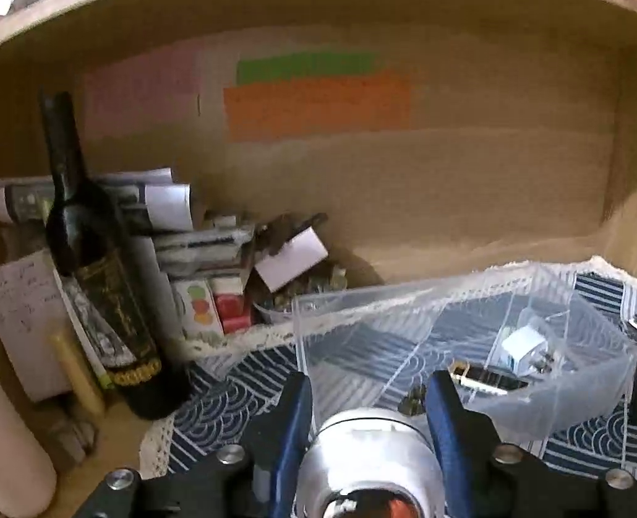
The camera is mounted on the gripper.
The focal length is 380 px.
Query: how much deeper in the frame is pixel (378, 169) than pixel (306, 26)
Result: 3 in
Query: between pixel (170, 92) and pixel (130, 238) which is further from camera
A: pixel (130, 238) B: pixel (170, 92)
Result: B
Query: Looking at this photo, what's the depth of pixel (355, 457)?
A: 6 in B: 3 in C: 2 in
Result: B
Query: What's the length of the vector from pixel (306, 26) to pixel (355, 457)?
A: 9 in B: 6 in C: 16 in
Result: C
